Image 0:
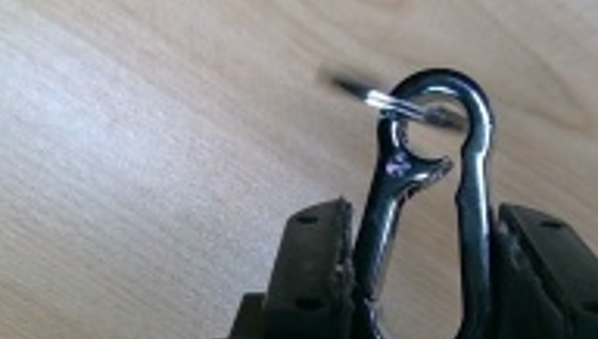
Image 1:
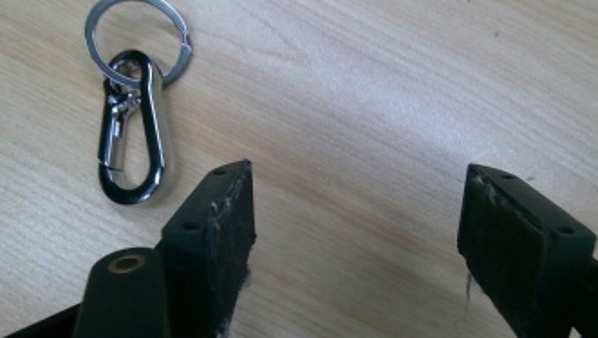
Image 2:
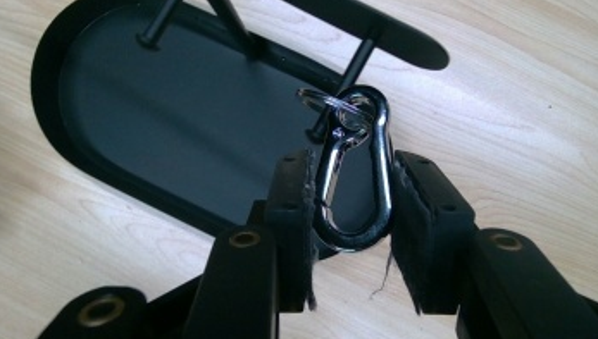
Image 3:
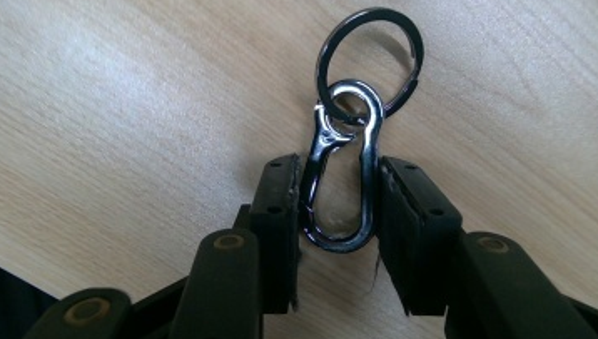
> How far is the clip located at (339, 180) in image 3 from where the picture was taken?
9.6 centimeters
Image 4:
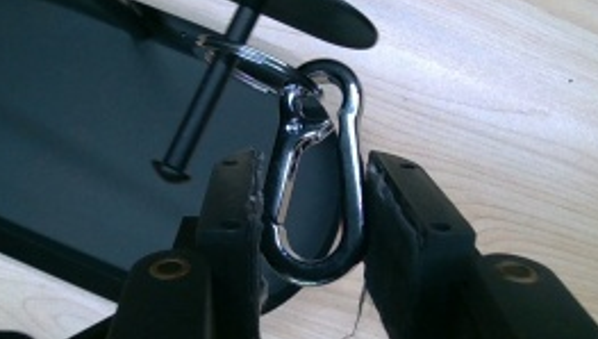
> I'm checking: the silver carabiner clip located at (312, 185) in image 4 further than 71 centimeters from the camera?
No
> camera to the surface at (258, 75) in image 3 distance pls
10.0 centimeters
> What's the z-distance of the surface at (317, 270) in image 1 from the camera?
12.0 centimeters
